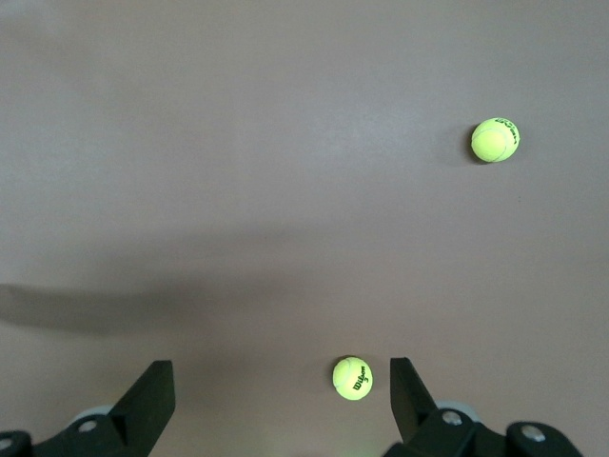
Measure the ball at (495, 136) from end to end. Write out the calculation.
Real size ~ 6.3 cm
Edge pixels: (495, 118), (495, 161)
Size in the image = 161 - 118 = 43 px
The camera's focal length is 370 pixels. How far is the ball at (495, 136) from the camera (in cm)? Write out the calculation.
Distance from the camera = focal length * real size / size in the image = 370 * 6.3 / 43 = 54.2 cm
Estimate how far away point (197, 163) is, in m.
0.614
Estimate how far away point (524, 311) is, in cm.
64.2
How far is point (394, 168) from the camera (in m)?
0.608
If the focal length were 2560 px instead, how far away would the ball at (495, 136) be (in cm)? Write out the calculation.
Distance from the camera = focal length * real size / size in the image = 2560 * 6.3 / 43 = 375.1 cm
